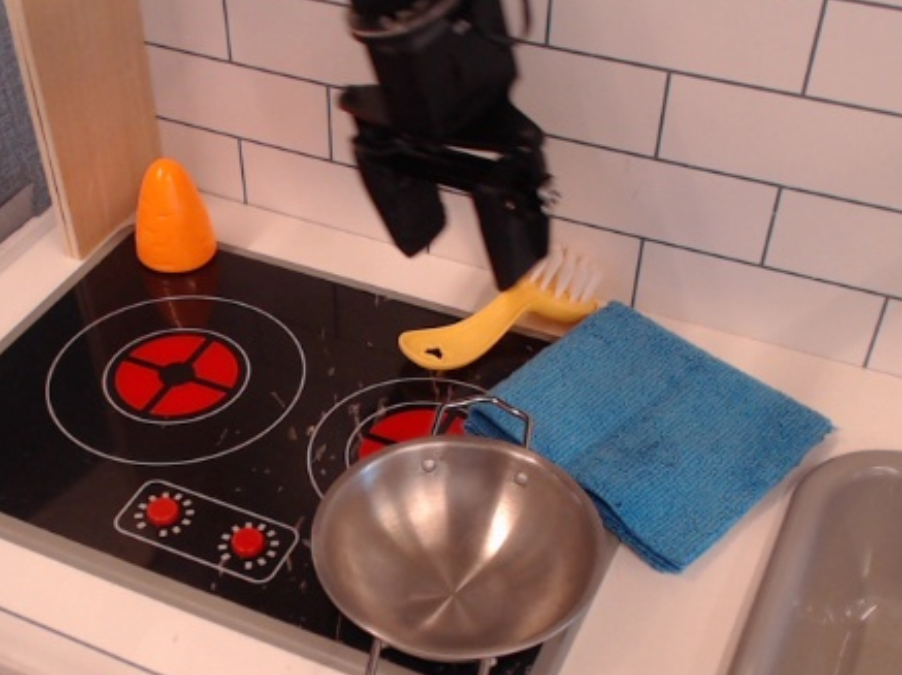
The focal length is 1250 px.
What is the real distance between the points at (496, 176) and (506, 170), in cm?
0.5
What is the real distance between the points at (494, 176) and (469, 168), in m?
0.02
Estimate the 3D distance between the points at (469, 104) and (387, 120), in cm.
3.4
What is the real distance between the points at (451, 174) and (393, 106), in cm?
3.4
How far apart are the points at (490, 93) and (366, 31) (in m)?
0.06
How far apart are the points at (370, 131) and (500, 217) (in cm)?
7.5
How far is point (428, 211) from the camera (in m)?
0.52
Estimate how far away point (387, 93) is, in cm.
46.0
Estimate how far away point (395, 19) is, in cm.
43.0
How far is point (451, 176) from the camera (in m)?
0.48
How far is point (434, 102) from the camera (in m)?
0.45
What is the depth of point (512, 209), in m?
0.46
